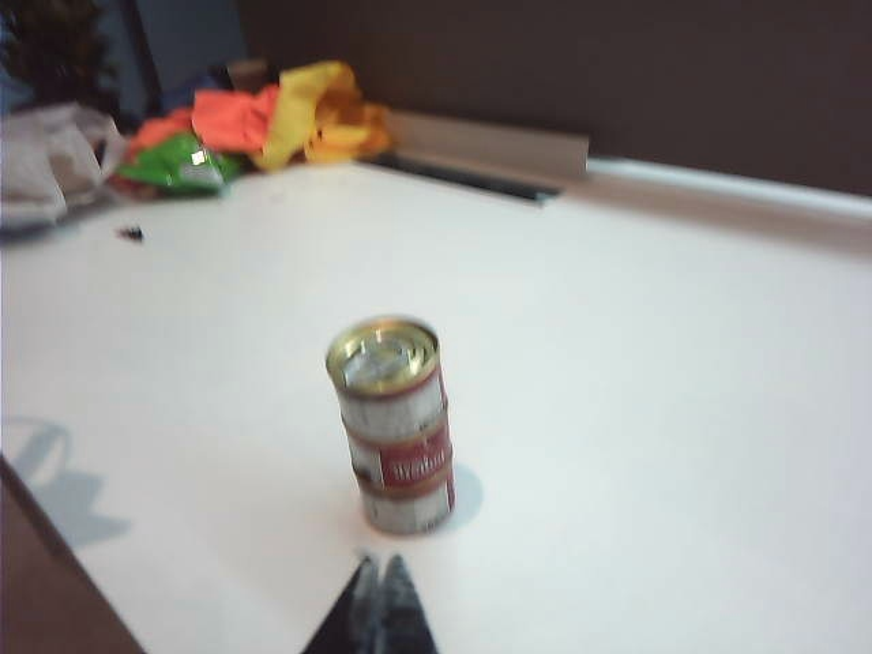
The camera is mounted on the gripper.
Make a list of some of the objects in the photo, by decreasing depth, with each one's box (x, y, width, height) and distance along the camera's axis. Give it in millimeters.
orange cloth: [304, 97, 87, 67]; 958 mm
yellow cloth: [251, 61, 139, 109]; 955 mm
orange cloth: [192, 84, 87, 69]; 915 mm
orange cloth: [128, 108, 64, 50]; 890 mm
green plastic bag: [117, 132, 126, 61]; 829 mm
white plastic bag: [0, 104, 127, 125]; 766 mm
small black object: [117, 226, 27, 17]; 746 mm
tin can: [327, 317, 127, 217]; 282 mm

